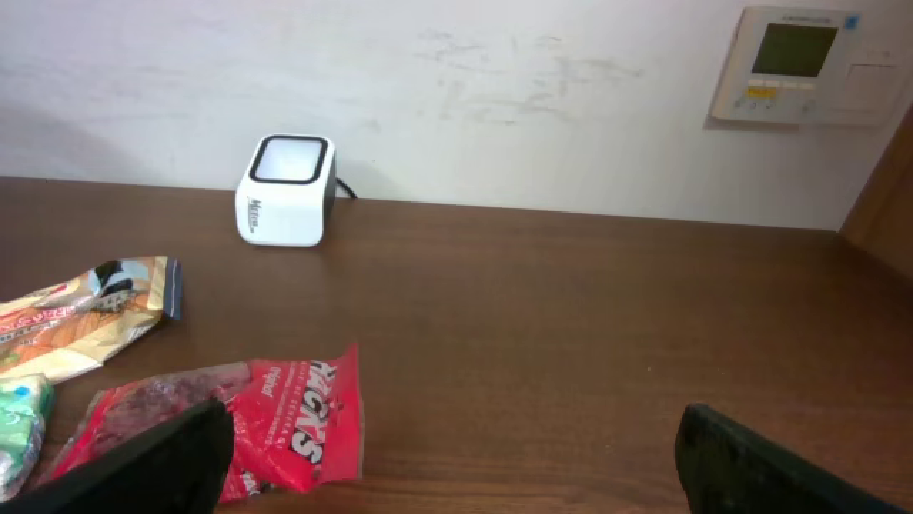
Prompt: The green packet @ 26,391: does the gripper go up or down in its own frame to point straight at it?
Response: Down.

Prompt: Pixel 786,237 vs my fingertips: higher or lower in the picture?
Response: Higher.

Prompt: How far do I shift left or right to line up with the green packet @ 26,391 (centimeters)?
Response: Left: 25.1 centimeters.

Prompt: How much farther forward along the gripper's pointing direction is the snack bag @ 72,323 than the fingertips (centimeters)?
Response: 20.3 centimeters.

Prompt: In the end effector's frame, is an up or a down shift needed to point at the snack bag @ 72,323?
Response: Down.

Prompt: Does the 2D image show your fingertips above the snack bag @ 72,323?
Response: No.

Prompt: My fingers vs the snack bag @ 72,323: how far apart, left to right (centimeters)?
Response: Left: 27.2 centimeters.

